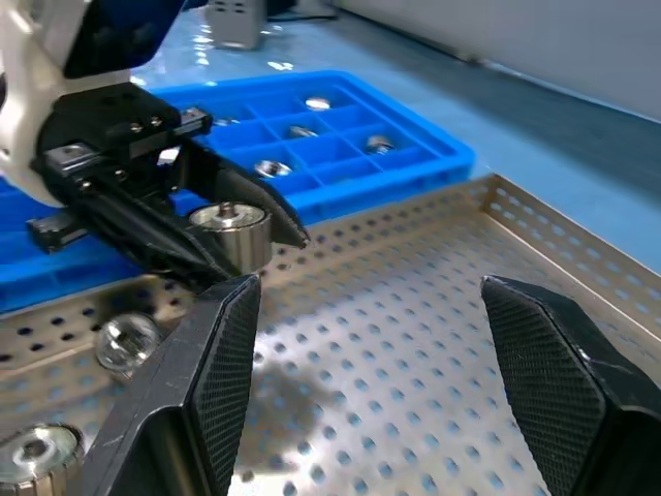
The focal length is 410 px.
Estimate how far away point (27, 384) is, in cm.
21.5
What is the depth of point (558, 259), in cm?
32.1
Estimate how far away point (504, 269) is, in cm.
31.7
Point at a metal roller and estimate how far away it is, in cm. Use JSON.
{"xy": [242, 226], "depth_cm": 16.4}
